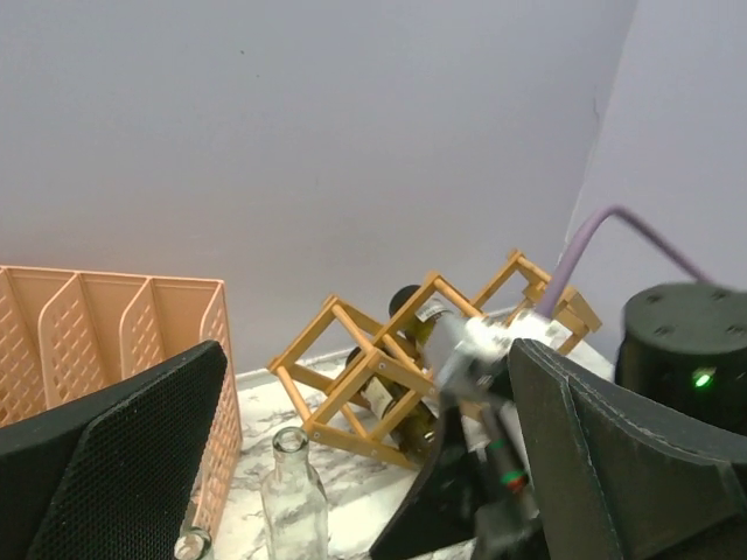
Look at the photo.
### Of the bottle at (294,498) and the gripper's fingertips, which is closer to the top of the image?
the gripper's fingertips

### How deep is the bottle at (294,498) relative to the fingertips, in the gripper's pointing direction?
5.9 centimeters

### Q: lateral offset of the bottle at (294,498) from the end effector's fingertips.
left by 7.6 centimeters

